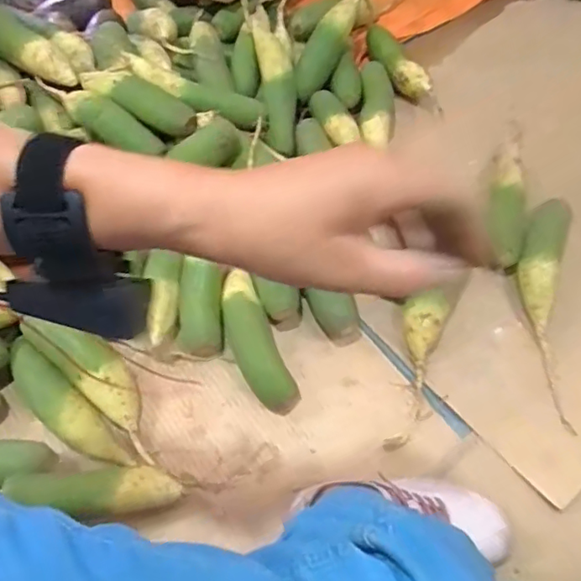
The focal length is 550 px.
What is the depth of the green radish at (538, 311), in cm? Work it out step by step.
Endpoints: (559, 199), (564, 426)
Actual span ≈ 30.2 cm
Apparent span = √((564 − 559)² + (426 − 199)²) = 227 px
Depth = focal length × actual span ÷ apparent span = 550 × 30.2 ÷ 227 = 73.2 cm
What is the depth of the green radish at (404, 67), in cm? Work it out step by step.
Endpoints: (366, 32), (441, 111)
Actual span ≈ 18.7 cm
Apparent span = √((441 − 366)² + (111 − 32)²) = 109 px
Depth = focal length × actual span ÷ apparent span = 550 × 18.7 ÷ 109 = 94.4 cm
